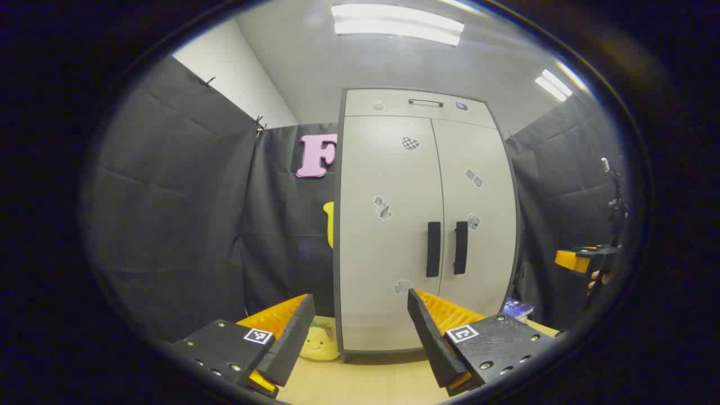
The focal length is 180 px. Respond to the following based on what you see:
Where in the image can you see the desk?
(365,382)

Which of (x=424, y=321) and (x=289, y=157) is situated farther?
(x=289, y=157)

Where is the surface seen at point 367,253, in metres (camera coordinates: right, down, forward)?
(0.025, 0.133, 0.430)

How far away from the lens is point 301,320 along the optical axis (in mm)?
104

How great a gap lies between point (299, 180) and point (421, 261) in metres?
0.839

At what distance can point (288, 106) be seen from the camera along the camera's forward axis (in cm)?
212.7

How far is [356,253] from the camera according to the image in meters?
0.431

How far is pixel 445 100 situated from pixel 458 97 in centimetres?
8.7

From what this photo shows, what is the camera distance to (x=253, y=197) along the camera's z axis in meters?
0.949

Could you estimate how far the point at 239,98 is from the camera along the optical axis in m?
1.105

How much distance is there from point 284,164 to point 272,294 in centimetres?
91.0

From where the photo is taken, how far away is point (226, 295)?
2.112 ft

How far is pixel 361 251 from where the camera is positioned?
1.415 feet

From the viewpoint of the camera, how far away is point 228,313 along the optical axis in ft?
1.976

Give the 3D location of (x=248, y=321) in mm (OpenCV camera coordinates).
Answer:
(-73, 87, 79)

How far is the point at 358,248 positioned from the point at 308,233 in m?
0.590

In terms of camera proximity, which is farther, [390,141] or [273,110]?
[273,110]

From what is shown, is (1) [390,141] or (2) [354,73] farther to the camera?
(2) [354,73]

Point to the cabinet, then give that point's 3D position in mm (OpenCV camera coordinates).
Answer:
(422, 225), at (163, 54, 433)
